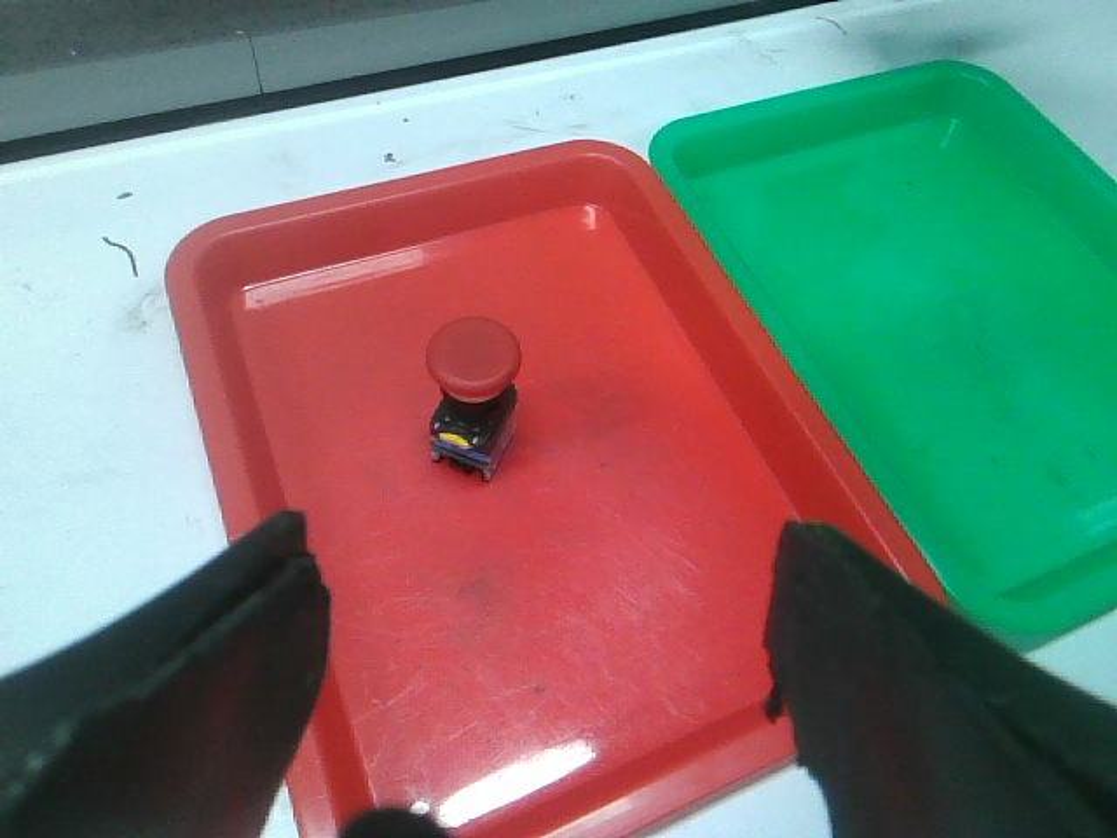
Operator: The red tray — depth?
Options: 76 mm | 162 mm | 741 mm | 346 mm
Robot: 346 mm
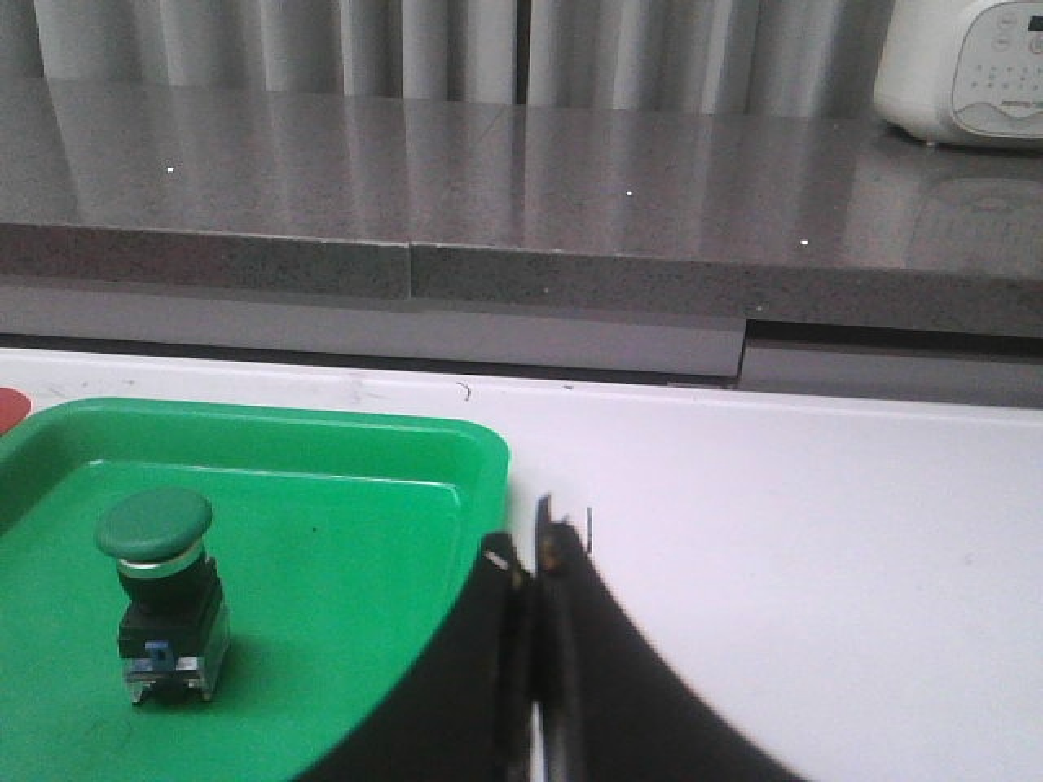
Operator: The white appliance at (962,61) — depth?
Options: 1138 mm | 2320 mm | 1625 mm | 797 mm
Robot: 797 mm
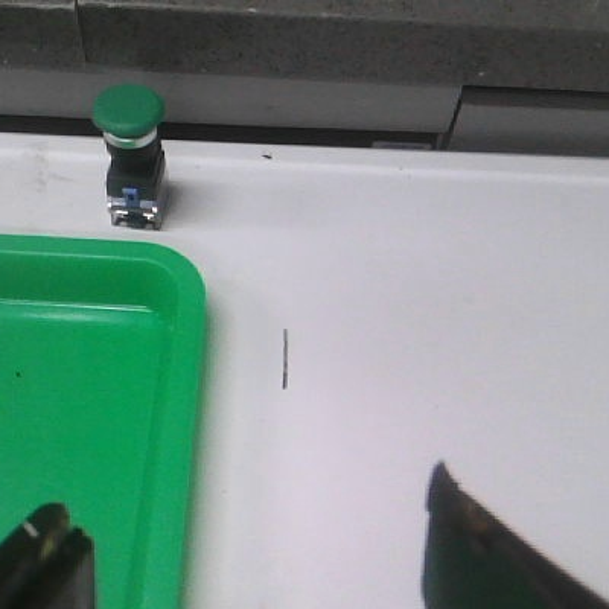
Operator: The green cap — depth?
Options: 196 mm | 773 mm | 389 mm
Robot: 389 mm
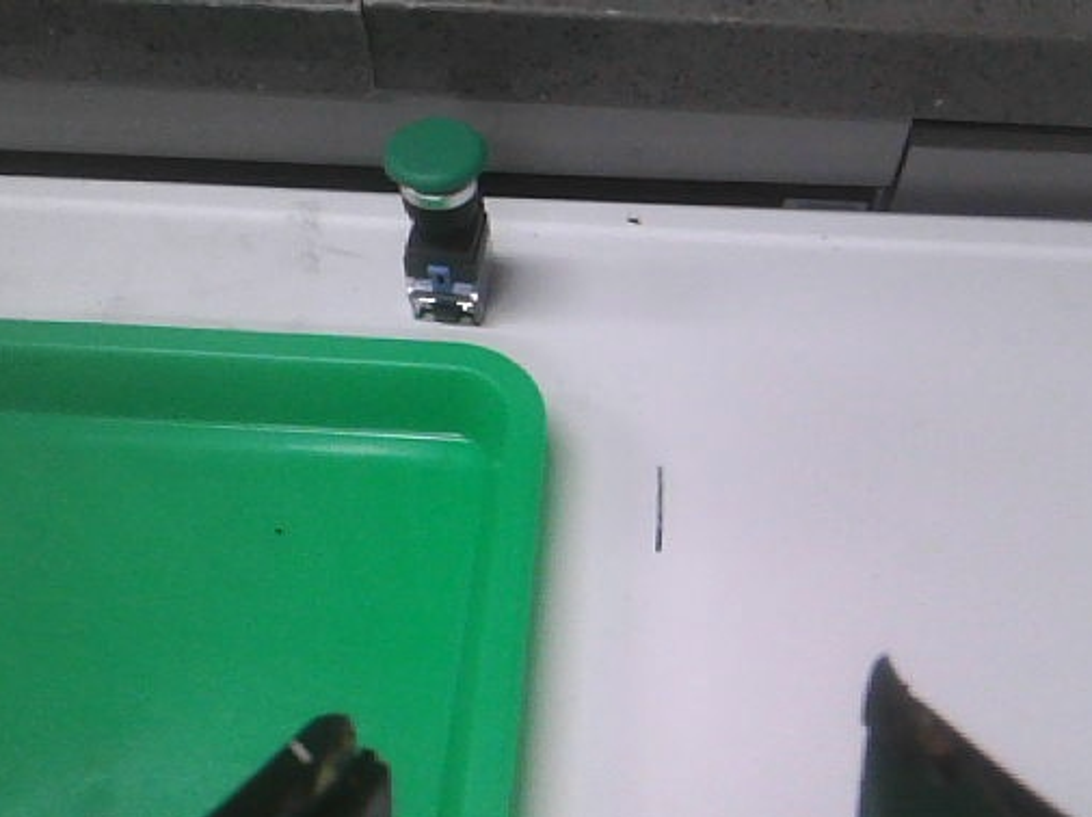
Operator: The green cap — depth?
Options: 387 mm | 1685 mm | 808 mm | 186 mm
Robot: 387 mm
